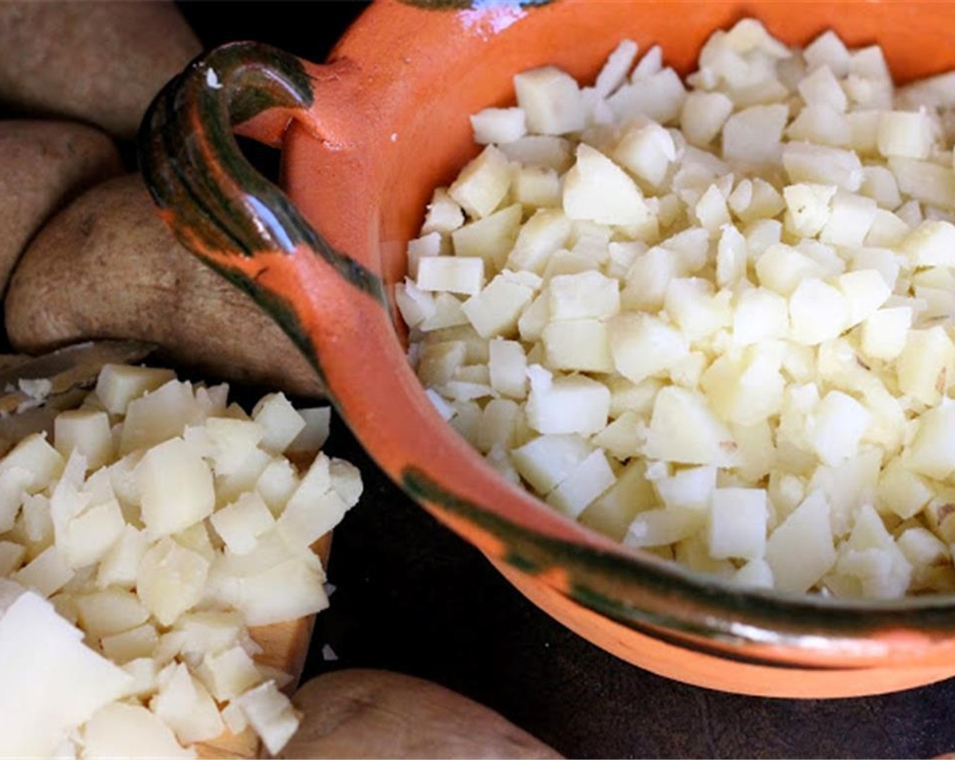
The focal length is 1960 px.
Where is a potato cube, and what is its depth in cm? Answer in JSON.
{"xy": [173, 488], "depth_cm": 37.2}
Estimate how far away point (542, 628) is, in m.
0.390
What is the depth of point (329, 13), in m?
0.476
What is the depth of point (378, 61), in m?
0.370
